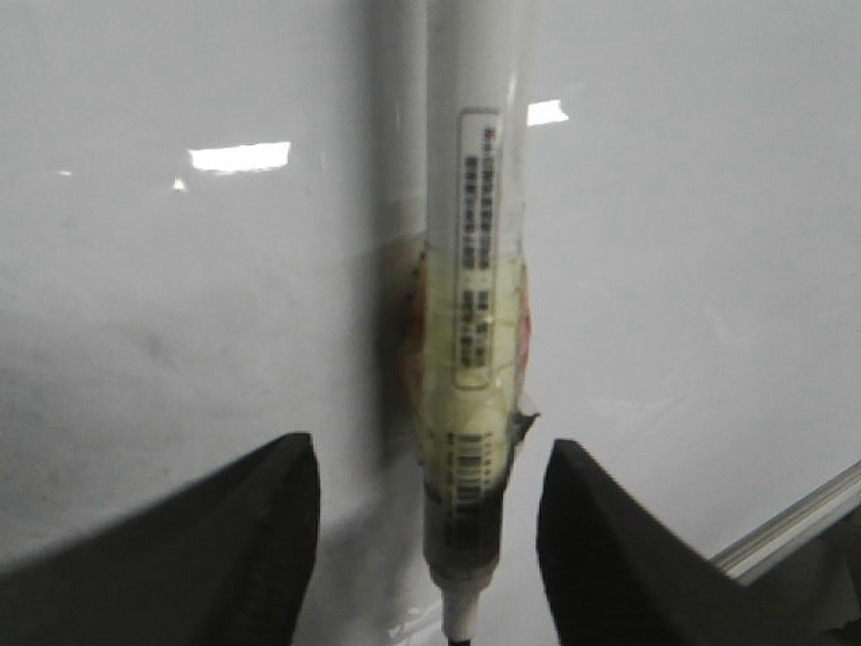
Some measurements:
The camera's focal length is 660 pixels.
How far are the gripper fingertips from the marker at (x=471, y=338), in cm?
3.5 cm.
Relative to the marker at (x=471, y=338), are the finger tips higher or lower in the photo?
Lower.
